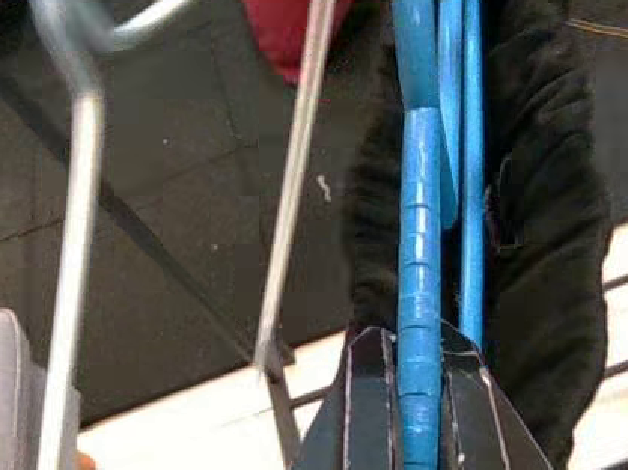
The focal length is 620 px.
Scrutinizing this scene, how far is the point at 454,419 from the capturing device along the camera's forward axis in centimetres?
7.5

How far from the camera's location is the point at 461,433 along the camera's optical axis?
73 mm

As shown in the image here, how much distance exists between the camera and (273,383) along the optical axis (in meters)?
0.899

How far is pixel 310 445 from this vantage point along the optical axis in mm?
77

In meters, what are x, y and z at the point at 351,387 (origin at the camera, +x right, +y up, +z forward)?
(0.005, -0.020, 0.080)

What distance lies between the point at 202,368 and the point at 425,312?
3.058 ft

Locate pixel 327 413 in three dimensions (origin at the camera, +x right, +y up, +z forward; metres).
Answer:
(0.002, -0.023, 0.079)

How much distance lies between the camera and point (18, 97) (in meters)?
0.490

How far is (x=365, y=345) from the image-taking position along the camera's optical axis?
8.8 centimetres

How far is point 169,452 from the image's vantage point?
34.89 inches

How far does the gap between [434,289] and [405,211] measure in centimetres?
1.3

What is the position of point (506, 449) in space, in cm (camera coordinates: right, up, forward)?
(2.4, -2.6, 7.2)

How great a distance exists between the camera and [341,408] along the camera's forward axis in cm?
7.7

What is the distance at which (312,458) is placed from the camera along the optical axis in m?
0.074
